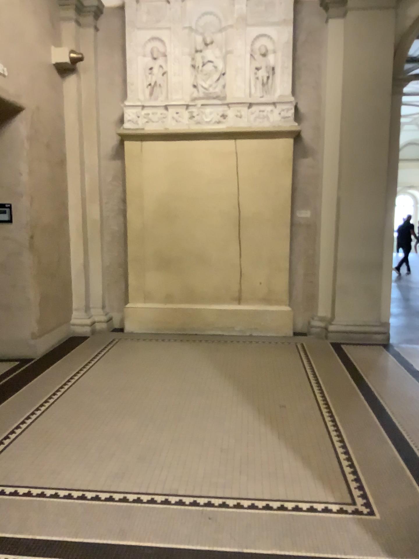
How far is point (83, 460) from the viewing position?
9.68 ft

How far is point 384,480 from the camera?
274 centimetres

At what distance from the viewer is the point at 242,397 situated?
3980 millimetres

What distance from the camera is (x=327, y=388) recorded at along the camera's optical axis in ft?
13.6

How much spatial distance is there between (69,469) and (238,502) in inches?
42.2

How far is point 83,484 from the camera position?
2693 millimetres

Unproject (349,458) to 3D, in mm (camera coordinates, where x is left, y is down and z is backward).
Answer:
(-908, 1195, -2963)

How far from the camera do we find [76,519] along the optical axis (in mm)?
2393

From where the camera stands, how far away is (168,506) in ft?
8.23

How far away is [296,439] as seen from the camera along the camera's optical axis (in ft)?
10.6

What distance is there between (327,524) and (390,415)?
1518 millimetres

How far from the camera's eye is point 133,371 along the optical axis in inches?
182

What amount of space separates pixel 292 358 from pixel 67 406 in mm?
2411

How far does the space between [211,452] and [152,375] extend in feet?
5.12

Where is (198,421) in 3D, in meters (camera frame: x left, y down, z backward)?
(0.08, 1.14, -3.52)

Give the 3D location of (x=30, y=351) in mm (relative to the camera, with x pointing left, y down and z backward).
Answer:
(1928, 846, -4969)
